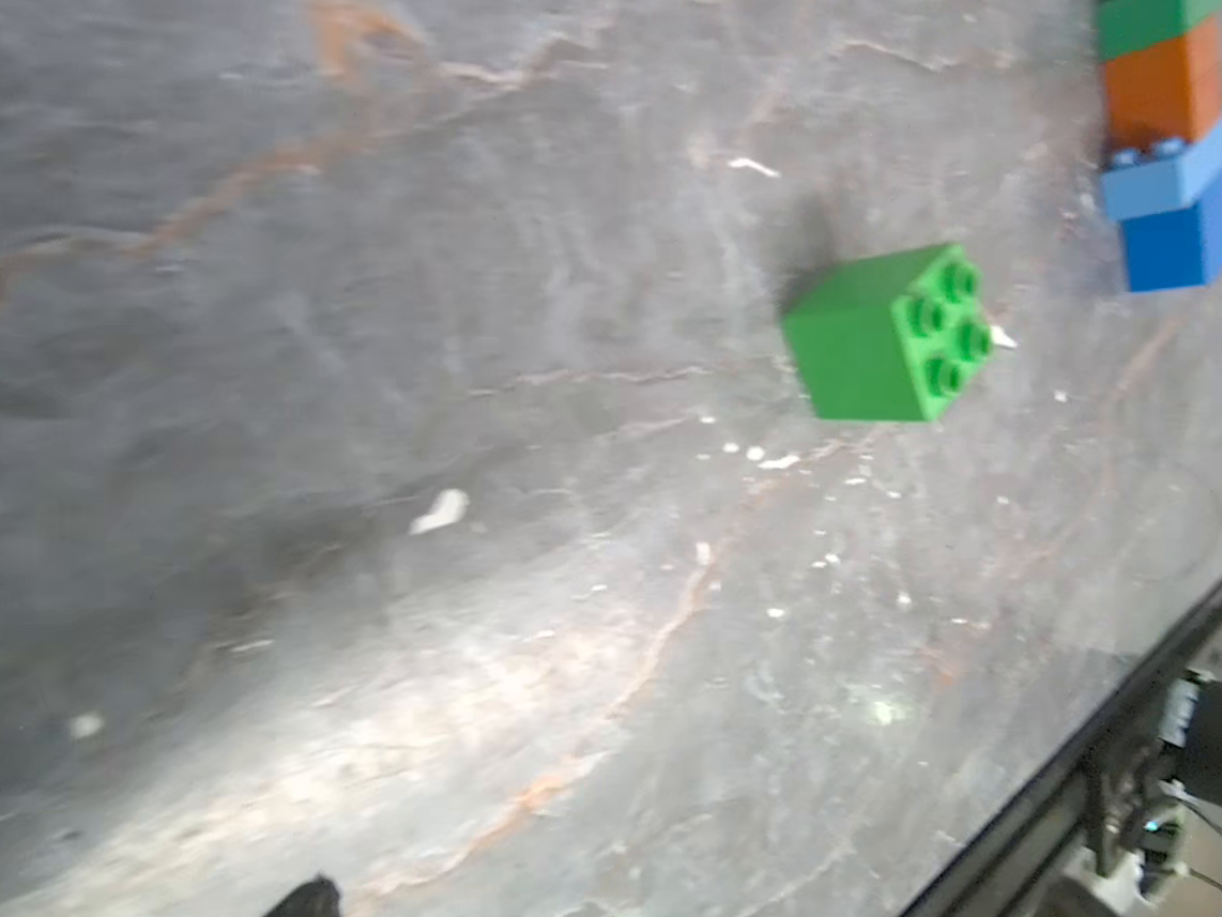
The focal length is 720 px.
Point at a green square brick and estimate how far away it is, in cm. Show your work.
Location: (890, 338)
Endpoints: (796, 360), (985, 322)
Apparent size = √((985 − 796)² + (360 − 322)²) = 193 px
Real size ≈ 5.0 cm
Depth = focal length × real size ÷ apparent size = 720 × 5.0 ÷ 193 = 18.7 cm
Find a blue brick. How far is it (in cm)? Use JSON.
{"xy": [1175, 244], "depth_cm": 31.4}
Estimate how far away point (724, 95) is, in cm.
18.0
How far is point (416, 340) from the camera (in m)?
0.14
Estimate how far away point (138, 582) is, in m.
0.12
